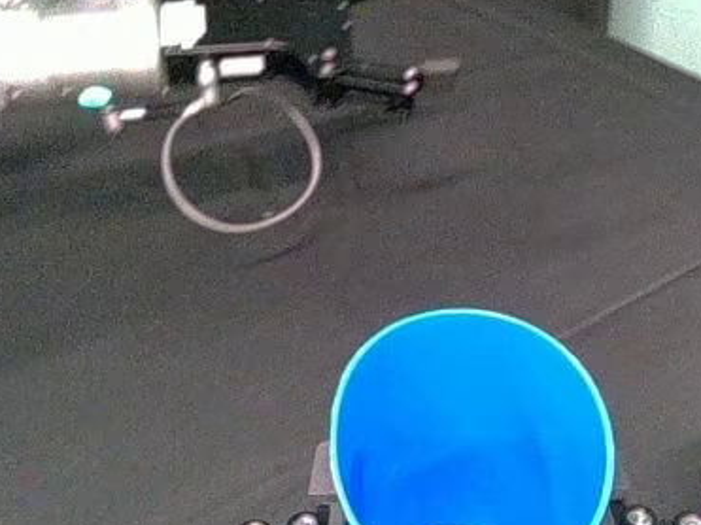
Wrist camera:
> Please give distance of the spot at [33, 161] from the spot at [87, 331]. Measure in cm.
20.2 cm.
> Roughly how far is the spot at [573, 150] from the spot at [548, 297] in the actual scene (cm)?
15.2 cm.
> Please report the distance between the lens and the spot at [622, 119]. Measure in cm.
51.9 cm.
> Check whether the distance from the camera to the spot at [573, 150] is below 120 cm. (Y/N)
Y.
> The spot at [33, 161] and the spot at [548, 297]: which of them is farther from the lens?
The spot at [33, 161].
